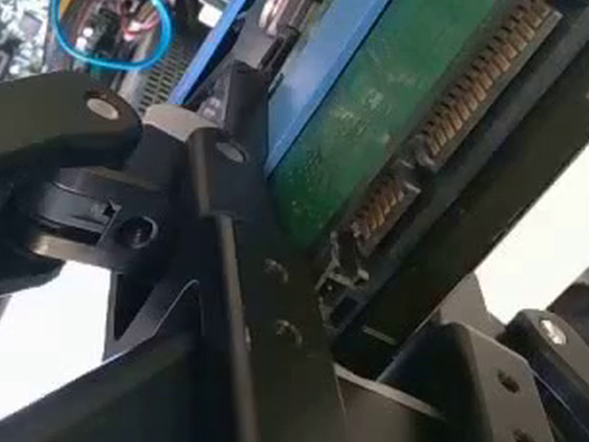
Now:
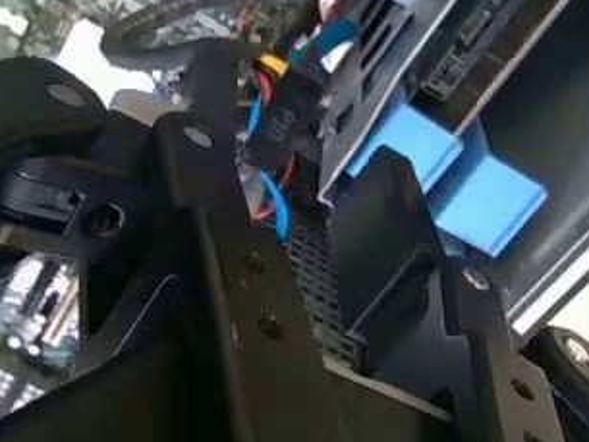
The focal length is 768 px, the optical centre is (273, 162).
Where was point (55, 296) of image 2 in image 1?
out of view
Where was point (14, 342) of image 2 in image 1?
out of view
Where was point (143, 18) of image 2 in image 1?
out of view
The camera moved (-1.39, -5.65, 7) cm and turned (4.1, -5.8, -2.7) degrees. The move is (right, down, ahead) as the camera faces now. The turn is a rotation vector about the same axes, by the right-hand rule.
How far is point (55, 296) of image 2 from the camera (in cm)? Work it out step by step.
Match in image 1: out of view, so can't triangulate
Estimated depth: about 41.6 cm
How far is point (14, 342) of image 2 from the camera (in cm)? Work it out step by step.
Match in image 1: out of view, so can't triangulate
Estimated depth: about 43.8 cm
